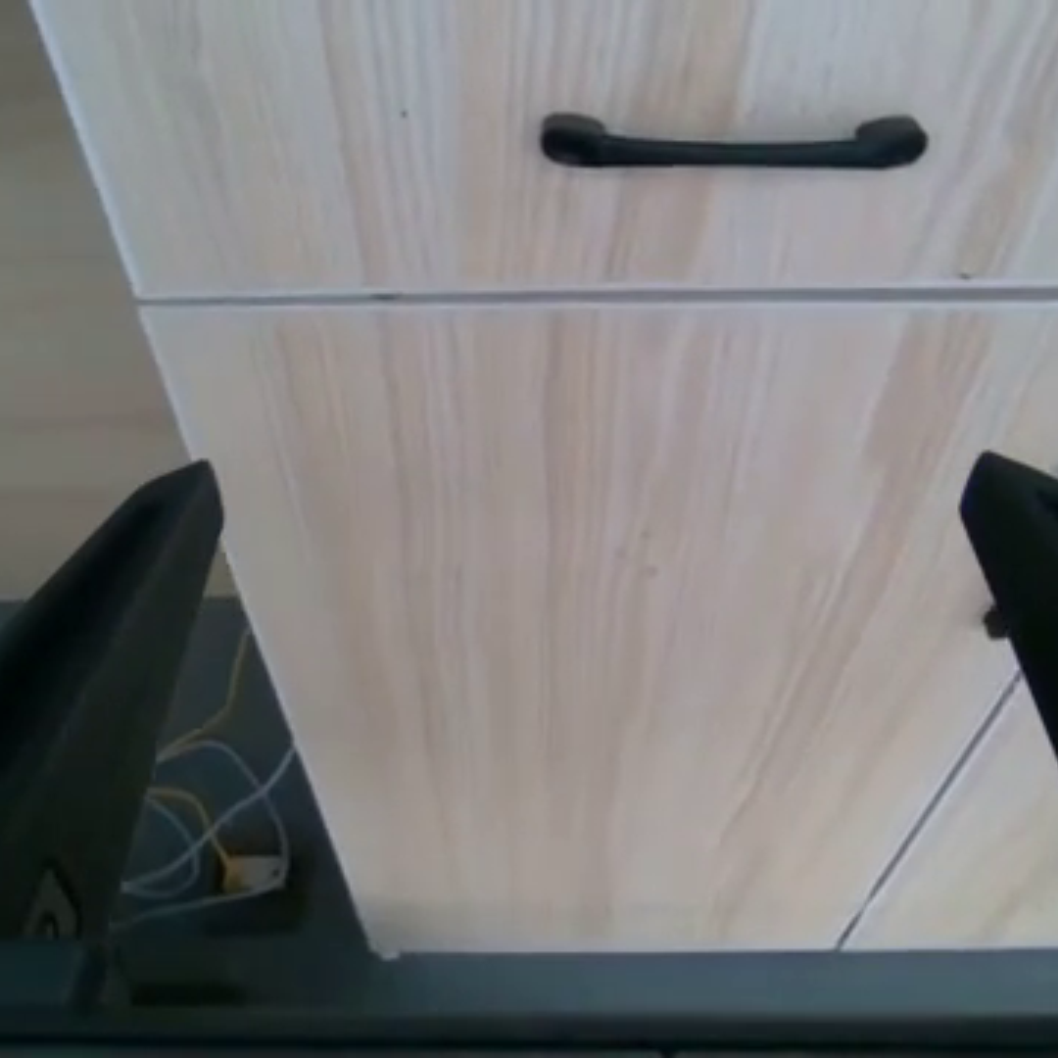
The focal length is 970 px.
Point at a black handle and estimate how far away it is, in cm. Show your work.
Location: (889, 145)
Edges: (542, 142), (927, 142)
Apparent size = 927 - 542 = 385 px
True size: about 13.9 cm
Depth = focal length * true size / apparent size = 970 * 13.9 / 385 = 35.0 cm
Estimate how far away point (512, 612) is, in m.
0.57
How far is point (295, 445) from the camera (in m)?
0.46
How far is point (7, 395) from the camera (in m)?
1.04
